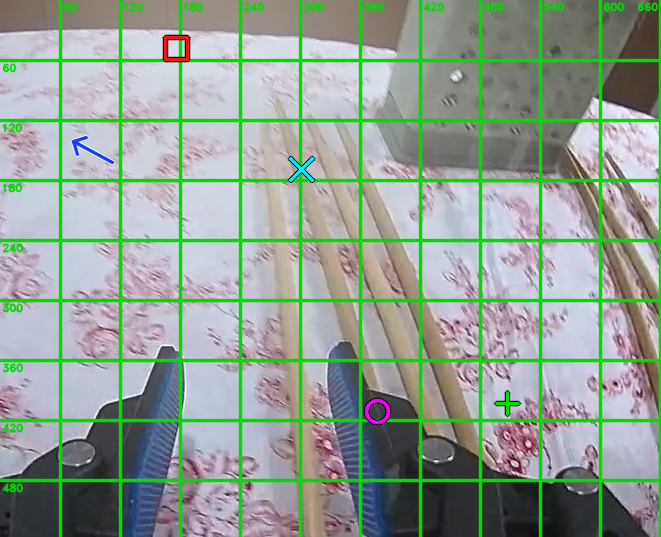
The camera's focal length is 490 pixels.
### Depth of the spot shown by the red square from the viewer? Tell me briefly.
That's 30.8 centimetres.

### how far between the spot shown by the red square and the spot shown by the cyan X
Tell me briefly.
They're about 14.9 centimetres apart.

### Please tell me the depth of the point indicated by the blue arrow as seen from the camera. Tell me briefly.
23.0 centimetres.

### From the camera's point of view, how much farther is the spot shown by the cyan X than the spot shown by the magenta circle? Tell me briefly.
Around 15.3 centimetres deeper.

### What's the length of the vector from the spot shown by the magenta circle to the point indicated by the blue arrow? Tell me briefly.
My estimate is 21.9 centimetres.

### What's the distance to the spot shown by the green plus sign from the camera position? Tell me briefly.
Estimated at 18.6 centimetres.

